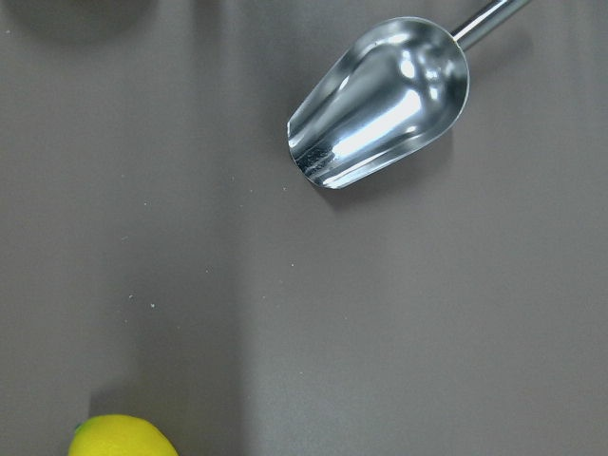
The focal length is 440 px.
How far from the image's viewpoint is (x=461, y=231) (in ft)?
1.19

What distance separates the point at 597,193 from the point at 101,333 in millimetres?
427

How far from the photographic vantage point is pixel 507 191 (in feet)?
1.20

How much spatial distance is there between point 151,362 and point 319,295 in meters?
0.15

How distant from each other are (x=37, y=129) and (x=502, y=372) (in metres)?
0.43

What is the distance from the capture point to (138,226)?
361 millimetres

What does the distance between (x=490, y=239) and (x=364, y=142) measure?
133 millimetres

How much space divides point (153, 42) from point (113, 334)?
246 millimetres

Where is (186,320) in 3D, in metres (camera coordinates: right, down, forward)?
(-0.096, 0.077, 0.358)

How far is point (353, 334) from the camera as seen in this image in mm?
358

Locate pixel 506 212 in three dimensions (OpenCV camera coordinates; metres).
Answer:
(0.168, -0.012, 0.364)

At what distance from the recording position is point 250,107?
0.37m

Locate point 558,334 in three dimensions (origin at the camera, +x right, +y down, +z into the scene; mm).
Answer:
(209, 89, 360)

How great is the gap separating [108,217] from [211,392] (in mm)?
167

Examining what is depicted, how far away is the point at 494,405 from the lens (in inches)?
14.03

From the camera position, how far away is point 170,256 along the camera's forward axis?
36.0cm

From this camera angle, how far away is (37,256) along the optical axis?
360 mm

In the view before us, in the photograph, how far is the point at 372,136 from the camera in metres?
0.34
